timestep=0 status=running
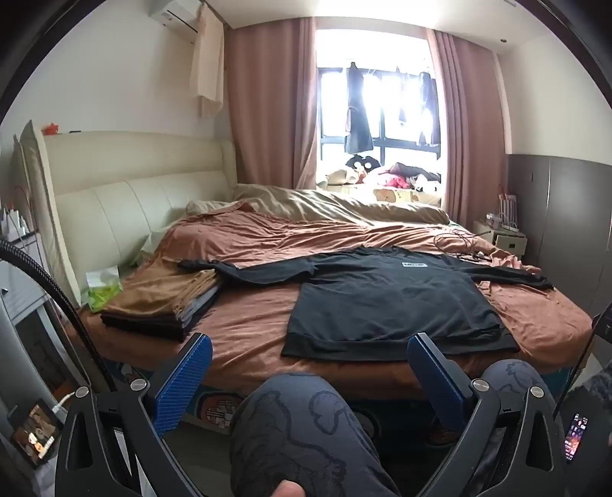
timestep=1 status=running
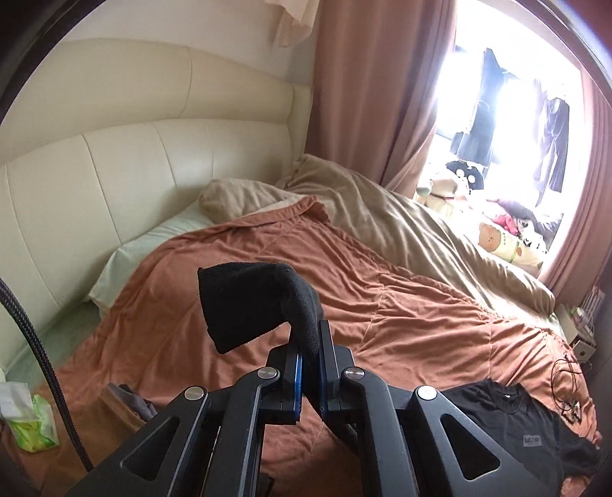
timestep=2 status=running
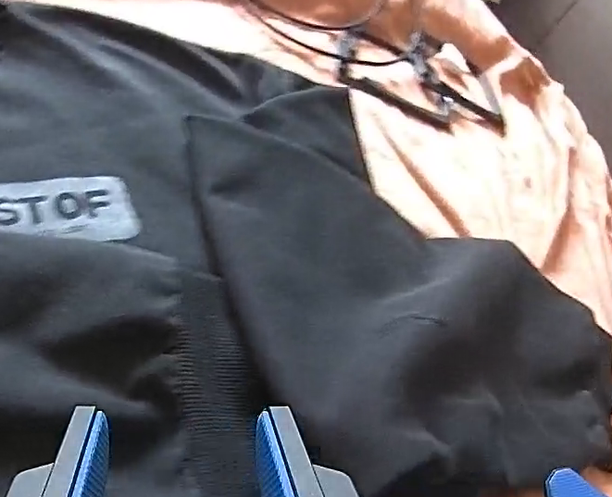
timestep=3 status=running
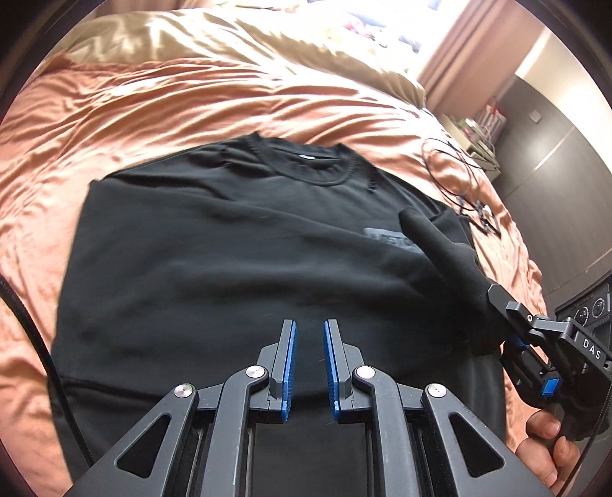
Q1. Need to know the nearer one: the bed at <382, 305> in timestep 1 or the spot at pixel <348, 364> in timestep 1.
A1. spot at pixel <348, 364> in timestep 1

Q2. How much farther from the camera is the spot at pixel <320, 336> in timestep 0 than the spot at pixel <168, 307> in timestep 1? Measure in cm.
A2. 7.6

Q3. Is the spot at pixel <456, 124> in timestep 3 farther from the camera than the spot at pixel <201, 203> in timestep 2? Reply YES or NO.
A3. YES

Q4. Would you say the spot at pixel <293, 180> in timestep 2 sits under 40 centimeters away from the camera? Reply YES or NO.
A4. YES

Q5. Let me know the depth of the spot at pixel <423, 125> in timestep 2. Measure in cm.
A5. 43.0

